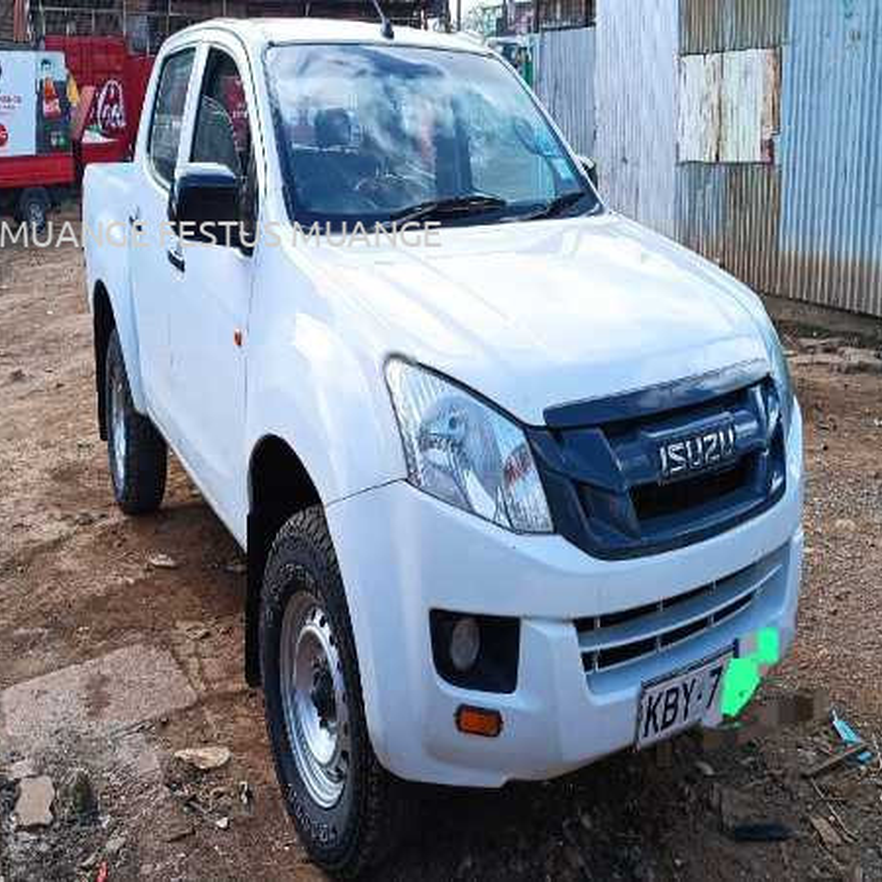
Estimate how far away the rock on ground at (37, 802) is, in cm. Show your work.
Endpoints: (34, 775), (34, 829)
True size ≈ 15.6 cm
Size in the image = 829 − 775 = 54 px
Focal length ≈ 1100 px
Distance from the camera = focal length × true size ÷ size in the image = 1100 × 15.6 ÷ 54 = 317.8 cm
